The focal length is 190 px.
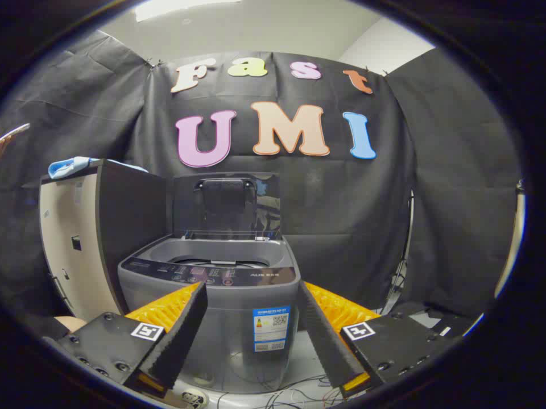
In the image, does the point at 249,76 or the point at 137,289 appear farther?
the point at 249,76

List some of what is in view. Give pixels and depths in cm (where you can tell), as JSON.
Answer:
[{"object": "tall cabinet", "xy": [70, 249]}, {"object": "washing machine", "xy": [224, 318], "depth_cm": 21.0}, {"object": "blue label", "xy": [271, 328], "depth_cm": 21.8}, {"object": "light blue cloth", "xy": [69, 166]}, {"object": "dark control strip", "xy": [210, 275]}]

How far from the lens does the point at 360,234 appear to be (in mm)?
780

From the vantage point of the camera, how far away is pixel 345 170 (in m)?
0.78

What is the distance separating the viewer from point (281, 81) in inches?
29.70

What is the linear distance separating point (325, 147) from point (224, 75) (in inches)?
27.17

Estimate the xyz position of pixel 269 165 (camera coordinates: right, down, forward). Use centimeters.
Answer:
(-1.1, -18.6, 74.8)

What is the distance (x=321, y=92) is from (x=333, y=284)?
1082mm

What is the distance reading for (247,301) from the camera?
0.22m

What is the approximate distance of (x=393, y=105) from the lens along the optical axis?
795 millimetres

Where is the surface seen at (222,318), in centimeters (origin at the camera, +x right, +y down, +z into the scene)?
(-6.8, 18.6, 21.0)

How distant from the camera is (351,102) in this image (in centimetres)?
77.5

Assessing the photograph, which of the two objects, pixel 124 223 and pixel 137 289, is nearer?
pixel 137 289

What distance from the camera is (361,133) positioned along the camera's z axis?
30.53 inches

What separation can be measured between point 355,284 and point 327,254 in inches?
10.61

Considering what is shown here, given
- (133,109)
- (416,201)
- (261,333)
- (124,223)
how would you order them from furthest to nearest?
(416,201), (133,109), (124,223), (261,333)

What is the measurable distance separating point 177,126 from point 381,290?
4.758ft

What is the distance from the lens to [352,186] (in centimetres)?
77.8
